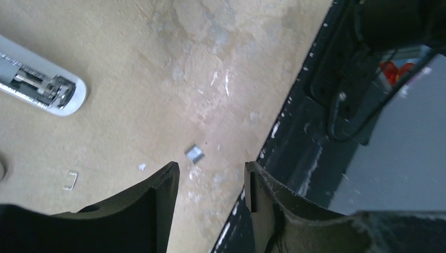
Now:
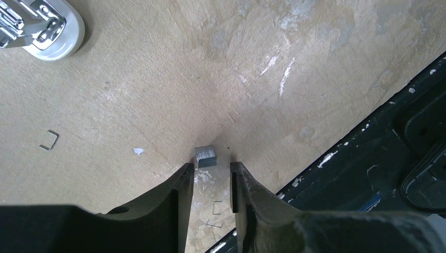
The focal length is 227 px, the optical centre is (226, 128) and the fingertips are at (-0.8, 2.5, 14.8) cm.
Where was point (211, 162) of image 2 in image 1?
[199, 158]
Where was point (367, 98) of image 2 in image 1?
[283, 81]
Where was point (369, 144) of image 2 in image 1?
[297, 110]
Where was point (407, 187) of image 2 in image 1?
[332, 130]
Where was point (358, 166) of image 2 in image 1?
[298, 128]
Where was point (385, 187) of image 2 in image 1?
[320, 137]
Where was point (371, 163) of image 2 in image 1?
[304, 123]
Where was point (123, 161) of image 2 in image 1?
[132, 179]
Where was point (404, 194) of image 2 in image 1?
[332, 135]
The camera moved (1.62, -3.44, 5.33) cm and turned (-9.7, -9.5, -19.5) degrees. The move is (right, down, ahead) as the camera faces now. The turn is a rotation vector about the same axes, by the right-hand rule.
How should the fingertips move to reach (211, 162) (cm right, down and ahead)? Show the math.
In image 1: (199, 158)
Lens distortion: small
With the camera's turn undone = (199, 158) rotated by (9.7, 9.5, 19.5) degrees = (234, 116)
Parallax in y = 116 - 162 = -46 px
Pixels from centre = 116 - 128 = -12 px
Depth = (focal length * move down - pixels from centre * move ahead) / parallax = (227 * (-3.44) - (-12) * 5.33) / (-46) = (-780.88 - (-63.96)) / (-46) = -716.92 / (-46) = 15.6 cm
Right of the camera = (x - centre x) * depth / focal length = (211 - 226) * 15.6 / 227 = -1.0 cm
Down from the camera = (y - centre y) * depth / focal length = (162 - 128) * 15.6 / 227 = 2.3 cm
Offset = (right, down, depth) - fingertips = (-1.0, 2.3, 15.6) - (-0.8, 2.5, 14.8) = (-0.2, -0.2, 0.8) cm
Would the fingertips close on that exact spot? maybe
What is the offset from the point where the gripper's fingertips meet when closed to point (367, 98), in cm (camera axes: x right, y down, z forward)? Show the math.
In image 1: (283, 81)
Lens distortion: small
With the camera's turn undone = (283, 81) rotated by (9.7, 9.5, 19.5) degrees = (349, 67)
Parallax in y = 67 - 98 = -31 px
Pixels from centre = 67 - 128 = -61 px
Depth = (focal length * move down - pixels from centre * move ahead) / parallax = (227 * (-3.44) - (-61) * 5.33) / (-31) = (-780.88 - (-325.13)) / (-31) = -455.75 / (-31) = 14.7 cm
Right of the camera = (x - centre x) * depth / focal length = (367 - 226) * 14.7 / 227 = 9.1 cm
Down from the camera = (y - centre y) * depth / focal length = (98 - 128) * 14.7 / 227 = -1.9 cm
Offset = (right, down, depth) - fingertips = (9.1, -1.9, 14.7) - (-0.8, 2.5, 14.8) = (9.9, -4.4, -0.1) cm
Would the fingertips close on that exact spot? no
